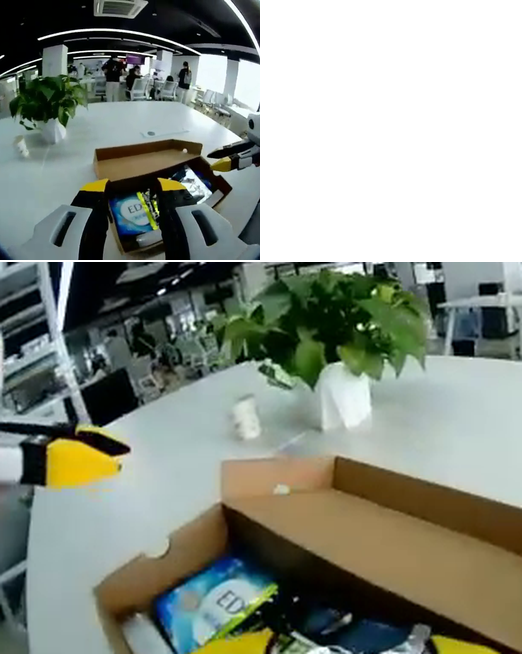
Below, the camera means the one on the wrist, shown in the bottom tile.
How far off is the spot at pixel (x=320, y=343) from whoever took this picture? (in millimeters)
517
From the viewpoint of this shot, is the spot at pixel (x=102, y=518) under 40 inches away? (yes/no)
Yes
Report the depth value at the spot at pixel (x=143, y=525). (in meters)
0.545
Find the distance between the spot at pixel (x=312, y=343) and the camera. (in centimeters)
50.7
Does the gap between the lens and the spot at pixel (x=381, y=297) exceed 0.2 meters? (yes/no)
Yes
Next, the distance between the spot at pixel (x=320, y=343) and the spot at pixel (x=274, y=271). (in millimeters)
6661
